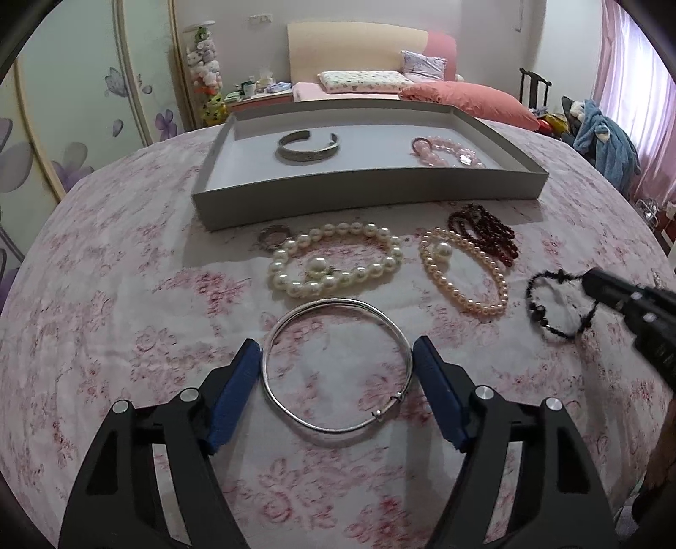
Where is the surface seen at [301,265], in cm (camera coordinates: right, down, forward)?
(-2.2, -0.5, 15.8)

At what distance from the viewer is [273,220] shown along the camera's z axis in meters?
0.183

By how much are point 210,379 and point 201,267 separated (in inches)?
3.86

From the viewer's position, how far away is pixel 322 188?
0.169 meters

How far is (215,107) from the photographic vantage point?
1528 millimetres

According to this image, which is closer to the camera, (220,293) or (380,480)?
(380,480)

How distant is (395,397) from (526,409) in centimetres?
6.0

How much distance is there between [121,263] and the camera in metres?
0.160

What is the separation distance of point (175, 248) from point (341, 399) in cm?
15.6

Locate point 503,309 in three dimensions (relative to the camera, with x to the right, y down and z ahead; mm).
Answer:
(101, 21, 134)

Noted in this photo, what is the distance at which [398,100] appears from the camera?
30.4cm

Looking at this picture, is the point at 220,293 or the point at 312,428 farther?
the point at 220,293

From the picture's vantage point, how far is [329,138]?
27.4cm

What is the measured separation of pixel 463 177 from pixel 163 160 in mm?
364

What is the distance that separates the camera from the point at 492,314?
0.441 feet

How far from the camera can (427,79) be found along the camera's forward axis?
1.595 meters

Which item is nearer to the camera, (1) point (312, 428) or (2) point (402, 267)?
(1) point (312, 428)
